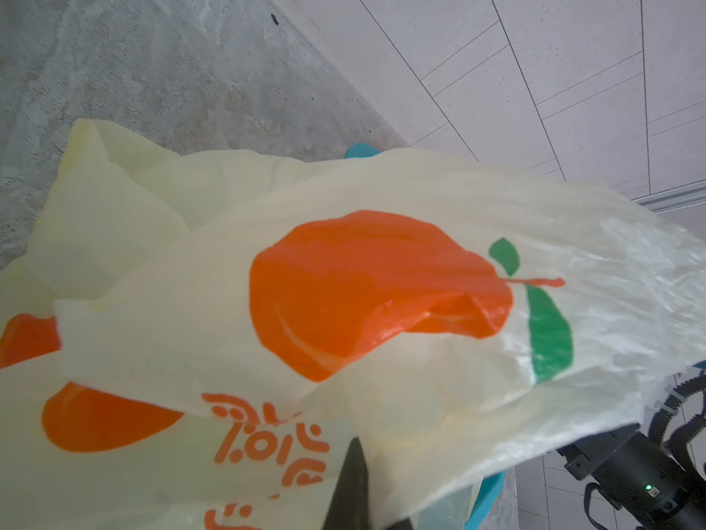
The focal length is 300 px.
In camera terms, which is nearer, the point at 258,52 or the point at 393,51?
the point at 258,52

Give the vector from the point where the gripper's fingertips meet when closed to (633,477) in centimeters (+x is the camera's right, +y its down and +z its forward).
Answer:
(24.3, 11.9, 14.8)

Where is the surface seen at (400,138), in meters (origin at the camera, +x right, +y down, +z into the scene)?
(0.089, -0.215, 0.544)

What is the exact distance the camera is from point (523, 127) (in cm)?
53.6

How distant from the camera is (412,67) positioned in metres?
0.453

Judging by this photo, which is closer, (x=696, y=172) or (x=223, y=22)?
(x=223, y=22)

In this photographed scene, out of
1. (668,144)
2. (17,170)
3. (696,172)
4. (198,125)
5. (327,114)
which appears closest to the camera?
(17,170)

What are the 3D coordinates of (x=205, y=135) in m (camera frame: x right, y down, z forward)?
(-0.132, -0.108, 0.276)

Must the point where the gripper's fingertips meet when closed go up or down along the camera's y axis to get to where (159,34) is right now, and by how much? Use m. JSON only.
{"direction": "up", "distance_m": 0.237}

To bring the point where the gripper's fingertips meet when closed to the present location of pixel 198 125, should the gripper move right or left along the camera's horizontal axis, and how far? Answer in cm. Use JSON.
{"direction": "left", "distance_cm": 14.0}

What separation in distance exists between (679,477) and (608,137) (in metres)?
0.540

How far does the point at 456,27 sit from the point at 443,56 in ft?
0.124

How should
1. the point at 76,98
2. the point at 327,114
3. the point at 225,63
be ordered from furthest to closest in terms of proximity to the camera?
the point at 327,114, the point at 225,63, the point at 76,98

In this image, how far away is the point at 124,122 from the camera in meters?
0.233

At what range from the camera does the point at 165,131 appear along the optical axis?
253mm

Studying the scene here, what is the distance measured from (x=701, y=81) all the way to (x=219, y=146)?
0.697 metres

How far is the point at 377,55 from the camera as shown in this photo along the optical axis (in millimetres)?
440

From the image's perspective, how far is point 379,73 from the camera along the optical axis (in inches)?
18.29

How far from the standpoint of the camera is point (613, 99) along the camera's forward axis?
474 millimetres

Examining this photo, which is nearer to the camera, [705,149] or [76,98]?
[76,98]

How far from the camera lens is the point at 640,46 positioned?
0.404 m

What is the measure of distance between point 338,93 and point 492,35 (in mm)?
225

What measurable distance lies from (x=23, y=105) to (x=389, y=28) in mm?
391

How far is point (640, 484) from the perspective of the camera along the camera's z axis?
237 millimetres

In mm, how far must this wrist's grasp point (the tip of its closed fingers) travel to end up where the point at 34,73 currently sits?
290

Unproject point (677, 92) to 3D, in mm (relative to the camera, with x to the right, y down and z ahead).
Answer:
(520, -257, 456)

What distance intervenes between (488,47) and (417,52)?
0.101 m
